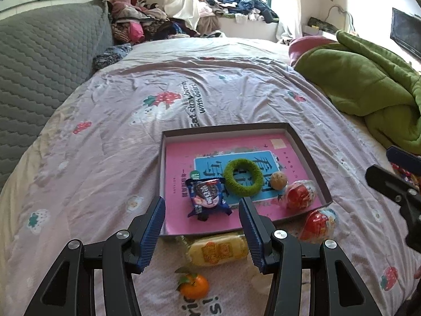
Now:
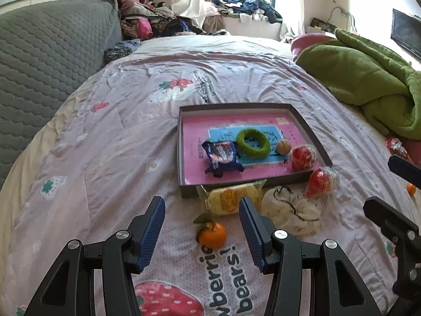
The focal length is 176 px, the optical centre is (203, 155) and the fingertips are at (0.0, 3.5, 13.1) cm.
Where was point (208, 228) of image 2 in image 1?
[188, 283]
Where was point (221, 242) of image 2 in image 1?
[203, 295]
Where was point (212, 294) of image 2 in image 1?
out of view
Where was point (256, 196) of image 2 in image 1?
[243, 247]
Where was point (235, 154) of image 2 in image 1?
[222, 192]
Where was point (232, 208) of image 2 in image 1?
[214, 260]
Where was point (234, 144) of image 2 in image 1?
[221, 181]
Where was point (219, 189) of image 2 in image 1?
[201, 242]
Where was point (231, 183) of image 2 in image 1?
[215, 233]
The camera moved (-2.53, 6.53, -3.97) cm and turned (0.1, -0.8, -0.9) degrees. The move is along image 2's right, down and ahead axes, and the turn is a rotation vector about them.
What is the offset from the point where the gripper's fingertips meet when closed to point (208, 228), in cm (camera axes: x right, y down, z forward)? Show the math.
Same point in image 1: (188, 283)
Lens distortion: too large to triangulate
Depth: about 22.0 cm
Right of the camera: about 0.6 cm
Down from the camera: about 9.7 cm
From the fingertips = (right, down, depth) - fingertips = (0.6, 9.7, 22.0) - (0.0, 3.5, 13.1) = (0.6, 6.2, 8.9) cm
Between the fingers? no
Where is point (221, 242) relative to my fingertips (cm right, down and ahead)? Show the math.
Same point in image 1: (203, 295)
Lens distortion: too large to triangulate
Depth: about 21.5 cm
Right of the camera: about 2.4 cm
Down from the camera: about 11.7 cm
From the fingertips = (right, down, depth) - fingertips = (2.4, 11.7, 21.5) - (0.0, 3.5, 13.1) = (2.4, 8.2, 8.4) cm
Between the fingers? no
